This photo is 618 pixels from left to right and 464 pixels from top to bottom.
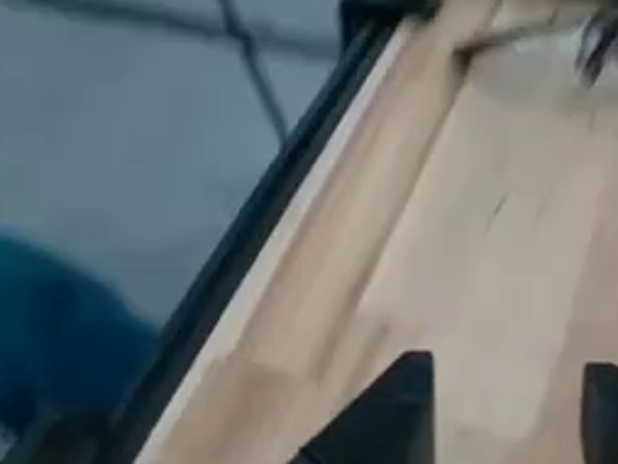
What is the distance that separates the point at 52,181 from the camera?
155.4 centimetres

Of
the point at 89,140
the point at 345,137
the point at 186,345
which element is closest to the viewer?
the point at 186,345

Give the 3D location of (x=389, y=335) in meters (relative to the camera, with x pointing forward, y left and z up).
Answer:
(0.323, -0.034, -0.043)

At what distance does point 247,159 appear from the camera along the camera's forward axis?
5.027 feet

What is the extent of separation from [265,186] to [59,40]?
1.615 meters

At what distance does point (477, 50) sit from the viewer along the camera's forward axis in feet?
1.425

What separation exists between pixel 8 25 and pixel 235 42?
0.533 m

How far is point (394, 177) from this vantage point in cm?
38.6

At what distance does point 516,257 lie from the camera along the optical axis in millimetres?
342

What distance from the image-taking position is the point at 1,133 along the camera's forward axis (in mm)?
1670

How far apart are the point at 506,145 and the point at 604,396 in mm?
317

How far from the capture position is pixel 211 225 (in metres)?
1.427

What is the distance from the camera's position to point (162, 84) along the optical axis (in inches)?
67.67

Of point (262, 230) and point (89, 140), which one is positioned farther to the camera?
point (89, 140)

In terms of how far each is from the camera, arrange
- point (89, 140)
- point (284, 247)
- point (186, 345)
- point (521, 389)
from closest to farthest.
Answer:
point (521, 389) → point (186, 345) → point (284, 247) → point (89, 140)

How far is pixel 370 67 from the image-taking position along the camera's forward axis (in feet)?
1.472

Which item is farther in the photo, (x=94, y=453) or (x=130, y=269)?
(x=130, y=269)

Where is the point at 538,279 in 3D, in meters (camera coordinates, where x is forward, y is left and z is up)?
(0.332, -0.100, -0.021)

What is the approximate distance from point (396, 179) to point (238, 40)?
1.471 meters

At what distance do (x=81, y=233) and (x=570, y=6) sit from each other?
1.141 metres

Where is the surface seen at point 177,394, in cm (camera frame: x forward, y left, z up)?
(31.9, 5.0, -6.4)

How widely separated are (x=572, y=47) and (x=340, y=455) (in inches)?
15.54

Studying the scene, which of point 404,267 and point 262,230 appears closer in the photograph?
point 404,267
